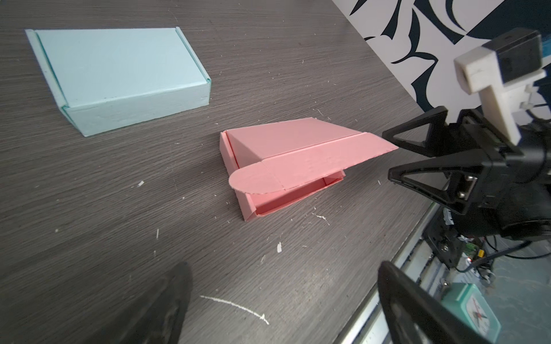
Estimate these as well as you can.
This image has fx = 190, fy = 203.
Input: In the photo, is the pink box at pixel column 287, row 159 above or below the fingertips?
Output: Above
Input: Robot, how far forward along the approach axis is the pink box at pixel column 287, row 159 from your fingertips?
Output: 0.092 m
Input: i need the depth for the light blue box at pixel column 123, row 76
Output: 0.219 m
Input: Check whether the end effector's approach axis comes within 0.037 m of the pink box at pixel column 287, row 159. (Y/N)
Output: Y
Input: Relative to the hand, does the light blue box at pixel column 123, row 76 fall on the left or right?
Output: Left
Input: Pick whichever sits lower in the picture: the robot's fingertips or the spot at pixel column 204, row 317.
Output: The spot at pixel column 204, row 317
